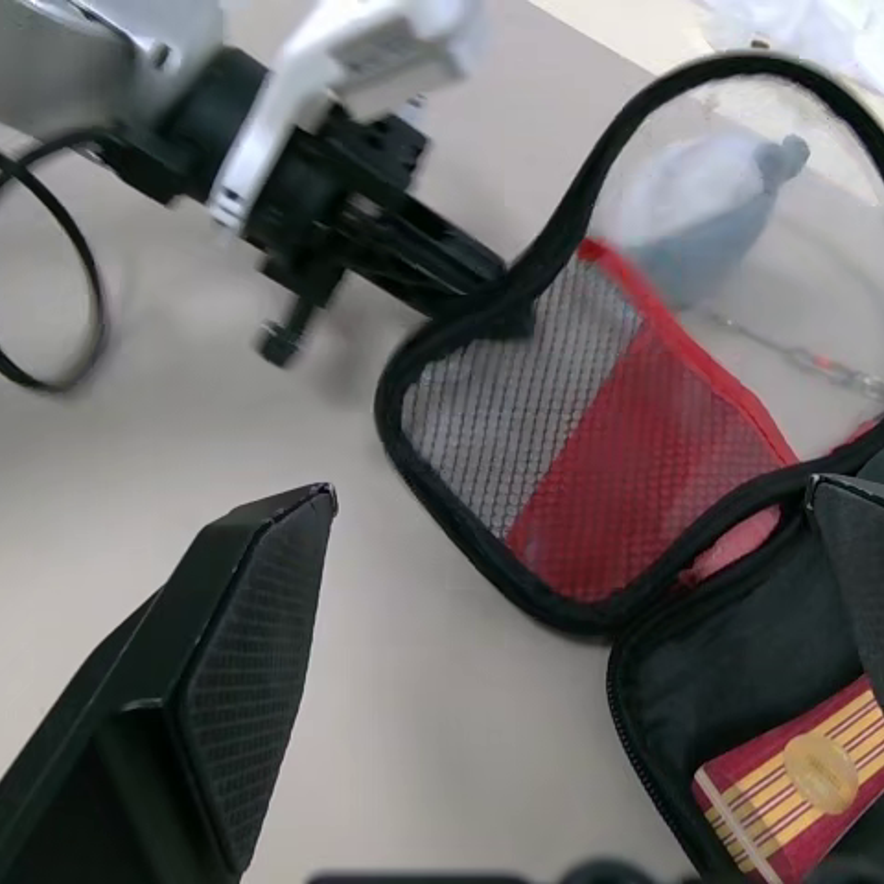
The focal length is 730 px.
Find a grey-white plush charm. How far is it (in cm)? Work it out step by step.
Pixel: (711, 201)
Edges: (655, 154), (756, 240)
Size in the image = √((756 − 655)² + (240 − 154)²) = 133 px
True size ≈ 5.7 cm
Depth = focal length × true size ÷ size in the image = 730 × 5.7 ÷ 133 = 31.3 cm
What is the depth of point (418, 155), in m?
0.239
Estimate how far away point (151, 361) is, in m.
0.278
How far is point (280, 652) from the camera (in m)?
0.082
